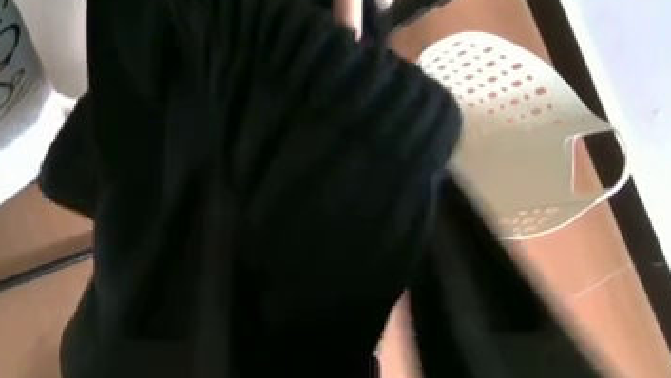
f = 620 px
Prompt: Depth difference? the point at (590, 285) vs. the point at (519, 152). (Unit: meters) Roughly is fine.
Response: 0.3 m

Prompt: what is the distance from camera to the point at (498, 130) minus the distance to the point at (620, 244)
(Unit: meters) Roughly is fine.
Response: -0.3 m

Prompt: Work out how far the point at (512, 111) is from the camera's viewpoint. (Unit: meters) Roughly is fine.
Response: 1.3 m

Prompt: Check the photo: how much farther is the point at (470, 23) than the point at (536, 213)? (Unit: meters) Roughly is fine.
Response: 0.4 m

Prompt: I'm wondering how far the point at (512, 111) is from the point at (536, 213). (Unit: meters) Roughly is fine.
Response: 0.2 m

